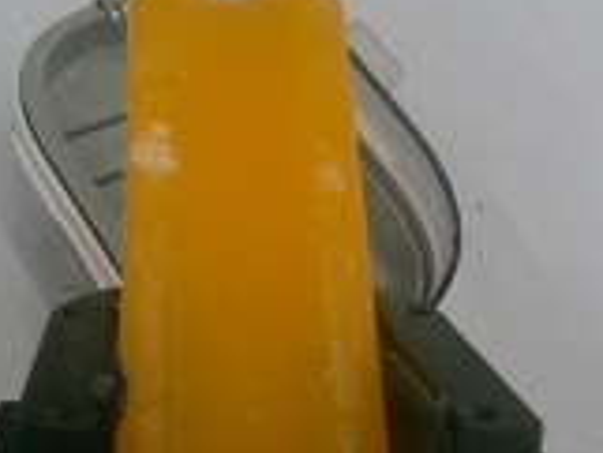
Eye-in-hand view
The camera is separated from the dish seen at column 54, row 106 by 8.4 in.
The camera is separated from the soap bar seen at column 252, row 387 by 3.3 in.
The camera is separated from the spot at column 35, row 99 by 8.2 in.
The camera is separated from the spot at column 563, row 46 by 11.9 in.
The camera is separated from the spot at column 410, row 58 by 11.5 in.
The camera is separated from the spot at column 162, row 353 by 3.3 in.
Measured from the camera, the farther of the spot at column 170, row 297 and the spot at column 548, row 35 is the spot at column 548, row 35.
